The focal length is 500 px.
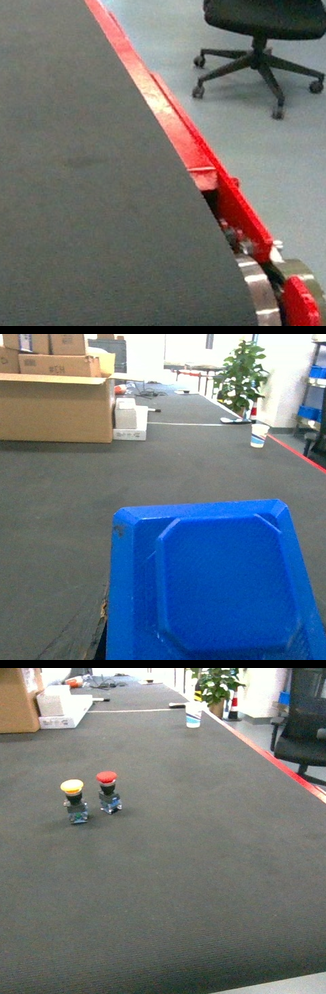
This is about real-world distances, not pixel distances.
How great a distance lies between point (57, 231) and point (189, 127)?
0.753ft

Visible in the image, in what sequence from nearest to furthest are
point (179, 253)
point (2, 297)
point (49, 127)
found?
1. point (2, 297)
2. point (179, 253)
3. point (49, 127)

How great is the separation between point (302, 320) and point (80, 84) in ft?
1.30

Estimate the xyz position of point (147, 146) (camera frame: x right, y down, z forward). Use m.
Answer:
(-0.017, -0.018, 0.536)

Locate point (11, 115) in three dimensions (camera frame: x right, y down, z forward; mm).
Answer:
(-178, -56, 566)

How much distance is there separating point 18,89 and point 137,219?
11.17 inches

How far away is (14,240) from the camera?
40.0cm

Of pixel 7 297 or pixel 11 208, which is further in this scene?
pixel 11 208

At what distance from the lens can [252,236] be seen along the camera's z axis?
18.29 inches

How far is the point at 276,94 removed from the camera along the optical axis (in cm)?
226.2

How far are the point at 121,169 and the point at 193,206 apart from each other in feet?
0.27

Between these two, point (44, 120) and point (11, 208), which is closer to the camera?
point (11, 208)

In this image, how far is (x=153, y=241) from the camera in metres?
0.42

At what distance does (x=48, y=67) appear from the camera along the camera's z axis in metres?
0.69

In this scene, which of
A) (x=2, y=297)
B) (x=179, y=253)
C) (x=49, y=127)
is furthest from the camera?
(x=49, y=127)

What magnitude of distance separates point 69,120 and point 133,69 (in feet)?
0.57

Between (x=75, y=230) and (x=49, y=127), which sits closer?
(x=75, y=230)

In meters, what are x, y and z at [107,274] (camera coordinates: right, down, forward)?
(-0.043, 0.086, 0.387)

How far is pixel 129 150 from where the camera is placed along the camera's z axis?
528 millimetres

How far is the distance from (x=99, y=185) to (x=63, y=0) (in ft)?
1.94

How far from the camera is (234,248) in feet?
1.59

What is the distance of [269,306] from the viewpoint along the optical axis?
40.5 centimetres

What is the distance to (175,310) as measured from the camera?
1.247ft
